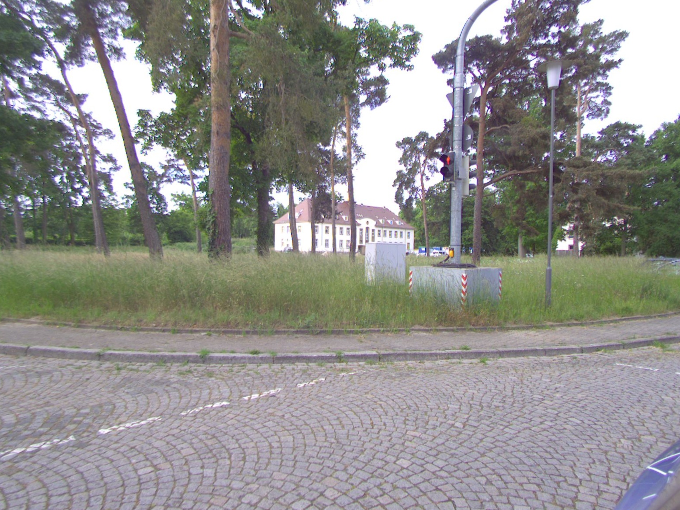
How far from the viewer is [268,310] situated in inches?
311

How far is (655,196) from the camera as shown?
2837 inches

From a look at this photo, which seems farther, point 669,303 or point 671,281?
point 671,281

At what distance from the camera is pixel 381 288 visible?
9.08 metres

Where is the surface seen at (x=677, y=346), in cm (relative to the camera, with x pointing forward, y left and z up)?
(787, -580, -151)

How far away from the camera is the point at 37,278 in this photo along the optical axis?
8189 millimetres

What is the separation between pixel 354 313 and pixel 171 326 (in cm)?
329

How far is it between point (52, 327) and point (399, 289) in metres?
6.45

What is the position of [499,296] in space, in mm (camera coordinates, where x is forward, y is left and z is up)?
(9053, -3222, -815)

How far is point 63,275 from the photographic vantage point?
8.38 metres

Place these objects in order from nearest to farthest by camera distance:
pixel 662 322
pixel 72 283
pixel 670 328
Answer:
pixel 72 283 < pixel 670 328 < pixel 662 322

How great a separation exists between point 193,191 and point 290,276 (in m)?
11.0

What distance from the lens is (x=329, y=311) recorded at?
8.09 metres

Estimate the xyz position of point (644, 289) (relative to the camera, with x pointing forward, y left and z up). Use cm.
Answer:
(1161, -775, -84)

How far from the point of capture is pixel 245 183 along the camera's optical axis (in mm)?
18713

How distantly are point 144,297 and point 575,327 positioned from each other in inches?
334

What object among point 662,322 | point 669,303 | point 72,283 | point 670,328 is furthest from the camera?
point 669,303

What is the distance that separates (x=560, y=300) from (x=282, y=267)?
20.1ft

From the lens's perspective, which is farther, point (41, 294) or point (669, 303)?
point (669, 303)

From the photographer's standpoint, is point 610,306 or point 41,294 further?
point 610,306

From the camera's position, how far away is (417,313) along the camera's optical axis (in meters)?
8.42

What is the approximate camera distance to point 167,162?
52.3 metres

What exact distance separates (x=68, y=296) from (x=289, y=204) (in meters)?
41.3
